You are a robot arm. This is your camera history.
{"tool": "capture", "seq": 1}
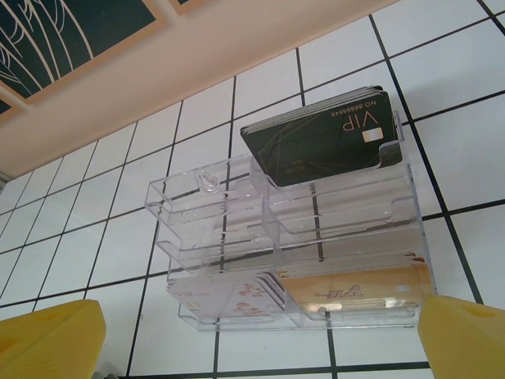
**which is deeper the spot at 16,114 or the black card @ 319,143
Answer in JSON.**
{"value": "spot at 16,114"}

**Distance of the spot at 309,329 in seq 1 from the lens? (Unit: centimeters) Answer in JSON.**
{"value_cm": 24.4}

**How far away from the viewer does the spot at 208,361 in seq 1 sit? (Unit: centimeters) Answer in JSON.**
{"value_cm": 26.9}

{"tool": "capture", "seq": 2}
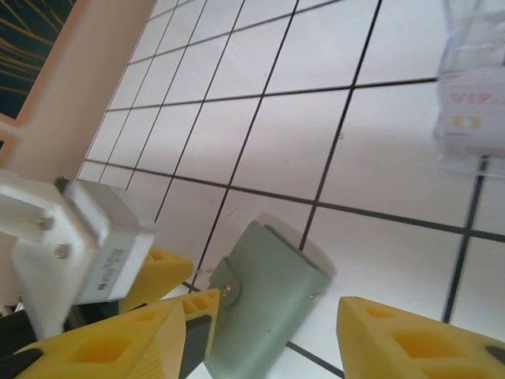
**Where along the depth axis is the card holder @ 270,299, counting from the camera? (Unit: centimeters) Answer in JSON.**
{"value_cm": 21.9}

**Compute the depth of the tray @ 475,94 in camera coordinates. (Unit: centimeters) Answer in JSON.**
{"value_cm": 15.1}

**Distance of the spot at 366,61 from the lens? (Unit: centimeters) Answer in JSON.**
{"value_cm": 26.0}

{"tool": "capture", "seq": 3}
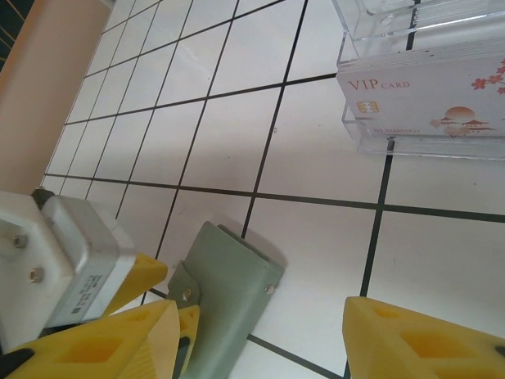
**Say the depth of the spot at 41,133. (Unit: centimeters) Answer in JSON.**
{"value_cm": 60.8}

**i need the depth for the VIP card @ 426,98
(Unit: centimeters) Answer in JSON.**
{"value_cm": 16.2}

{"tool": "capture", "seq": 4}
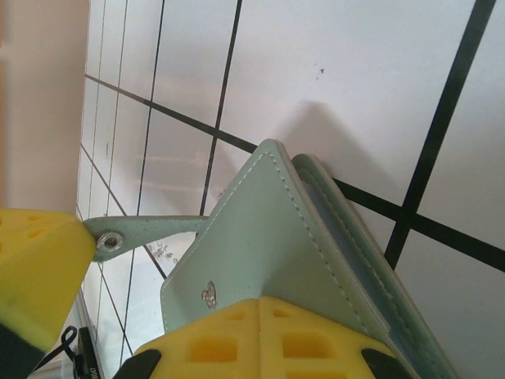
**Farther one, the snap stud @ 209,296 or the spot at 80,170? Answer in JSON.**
{"value": "spot at 80,170"}

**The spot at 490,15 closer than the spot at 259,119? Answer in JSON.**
{"value": true}

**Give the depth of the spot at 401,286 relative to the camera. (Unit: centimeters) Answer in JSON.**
{"value_cm": 7.7}

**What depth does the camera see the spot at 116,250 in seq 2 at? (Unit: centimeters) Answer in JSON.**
{"value_cm": 12.9}

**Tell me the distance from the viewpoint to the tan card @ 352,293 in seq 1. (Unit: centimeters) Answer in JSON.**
{"value_cm": 21.7}

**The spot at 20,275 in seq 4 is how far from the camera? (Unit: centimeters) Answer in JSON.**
{"value_cm": 9.3}

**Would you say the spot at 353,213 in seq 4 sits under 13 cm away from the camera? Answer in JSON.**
{"value": true}

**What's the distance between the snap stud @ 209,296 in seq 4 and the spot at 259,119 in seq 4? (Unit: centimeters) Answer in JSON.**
{"value_cm": 6.9}

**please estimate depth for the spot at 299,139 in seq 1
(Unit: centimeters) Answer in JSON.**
{"value_cm": 20.5}

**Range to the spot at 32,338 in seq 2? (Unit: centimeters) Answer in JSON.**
{"value_cm": 14.9}

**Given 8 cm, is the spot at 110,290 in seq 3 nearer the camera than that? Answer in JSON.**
{"value": false}

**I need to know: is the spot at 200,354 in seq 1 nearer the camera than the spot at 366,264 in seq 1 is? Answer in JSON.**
{"value": false}

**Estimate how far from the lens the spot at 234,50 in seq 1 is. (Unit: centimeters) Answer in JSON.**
{"value_cm": 48.3}

